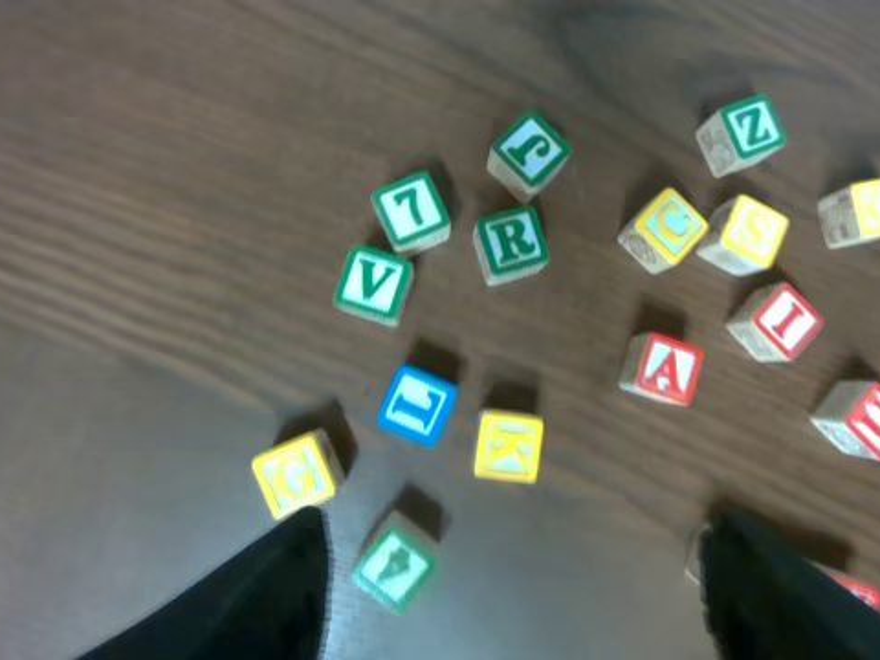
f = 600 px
Would moving the gripper 5 inches in its pointing direction leave it still before the red-lettered wooden cube at <864, 420>? (yes/no)
yes
Is the yellow cube at <510, 440> positioned less than 5.4 inches from the arm's fingertips? (yes/no)
no
How far do I shift left or right to line up with the red-lettered wooden cube at <864, 420>? Answer in a sentence.
The left/right displacement of the red-lettered wooden cube at <864, 420> relative to the tool tip is 7 inches right.
